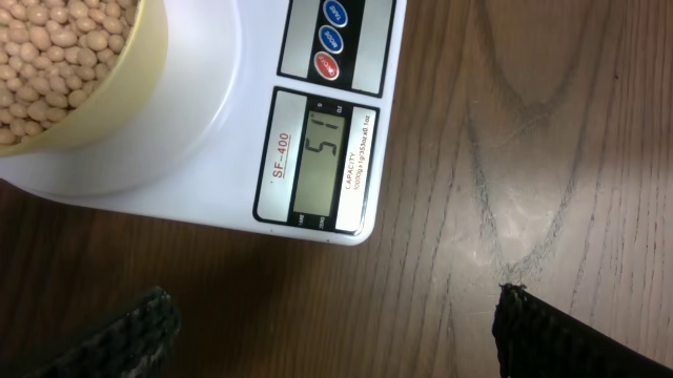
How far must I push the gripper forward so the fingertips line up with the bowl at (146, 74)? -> 5.9 centimeters
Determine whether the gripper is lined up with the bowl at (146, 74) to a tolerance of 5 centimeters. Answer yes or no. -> No
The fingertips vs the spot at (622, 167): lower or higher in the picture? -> Lower
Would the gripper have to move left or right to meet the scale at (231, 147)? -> Left
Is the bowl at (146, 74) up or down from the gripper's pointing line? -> Up
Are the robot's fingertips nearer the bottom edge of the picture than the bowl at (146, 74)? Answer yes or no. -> Yes
